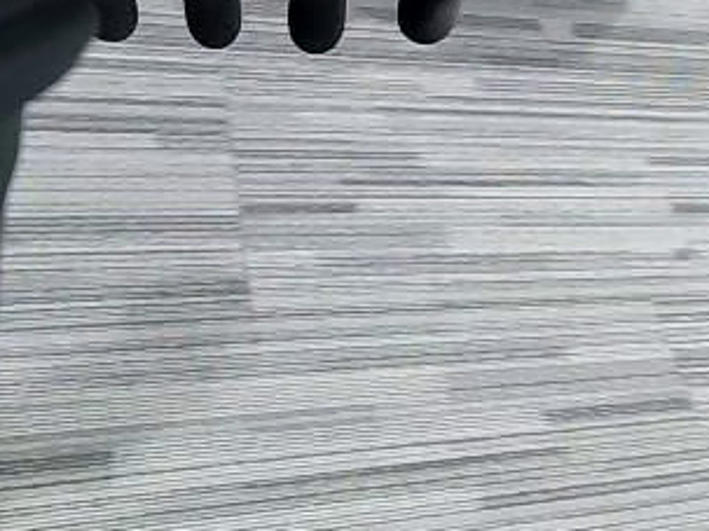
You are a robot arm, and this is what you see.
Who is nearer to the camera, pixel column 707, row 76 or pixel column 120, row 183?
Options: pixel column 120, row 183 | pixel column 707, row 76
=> pixel column 120, row 183
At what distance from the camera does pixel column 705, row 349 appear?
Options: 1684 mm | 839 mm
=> 839 mm
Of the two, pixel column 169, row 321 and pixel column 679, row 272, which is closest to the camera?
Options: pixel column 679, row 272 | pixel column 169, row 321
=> pixel column 169, row 321
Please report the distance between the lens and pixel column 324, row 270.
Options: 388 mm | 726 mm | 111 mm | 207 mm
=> 726 mm
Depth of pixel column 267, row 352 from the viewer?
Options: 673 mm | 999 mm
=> 673 mm
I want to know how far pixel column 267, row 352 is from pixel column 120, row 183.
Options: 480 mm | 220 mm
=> 220 mm
